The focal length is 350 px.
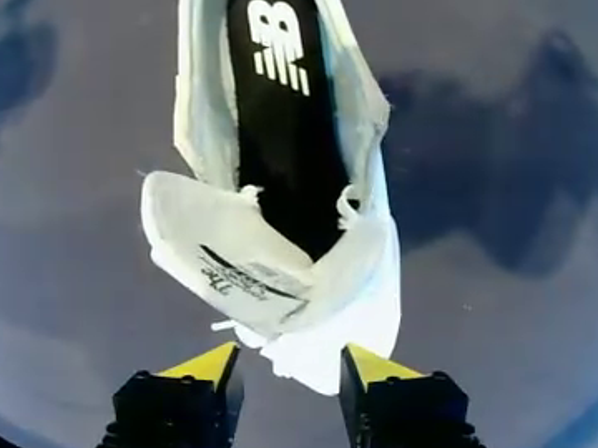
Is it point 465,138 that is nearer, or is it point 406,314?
point 465,138

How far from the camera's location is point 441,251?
239 millimetres

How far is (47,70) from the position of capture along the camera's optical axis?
0.717ft

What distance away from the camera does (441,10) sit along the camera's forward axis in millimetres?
198

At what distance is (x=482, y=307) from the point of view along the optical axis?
24.8cm

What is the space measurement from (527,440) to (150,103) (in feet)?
1.670

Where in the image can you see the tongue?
(238, 266)

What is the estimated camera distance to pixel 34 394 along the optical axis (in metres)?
0.308

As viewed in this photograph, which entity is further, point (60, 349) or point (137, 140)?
point (60, 349)

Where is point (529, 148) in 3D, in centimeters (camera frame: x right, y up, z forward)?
(17.2, 5.6, 21.7)

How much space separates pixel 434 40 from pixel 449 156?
0.082 meters

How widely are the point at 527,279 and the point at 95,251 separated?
1.165 ft

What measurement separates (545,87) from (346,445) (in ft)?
1.178

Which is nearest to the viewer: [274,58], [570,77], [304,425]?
[274,58]

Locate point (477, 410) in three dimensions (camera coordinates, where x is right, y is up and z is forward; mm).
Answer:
(174, -182, 273)

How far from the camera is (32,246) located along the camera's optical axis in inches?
10.12

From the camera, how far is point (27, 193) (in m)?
0.245

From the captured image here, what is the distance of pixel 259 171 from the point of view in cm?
20.3
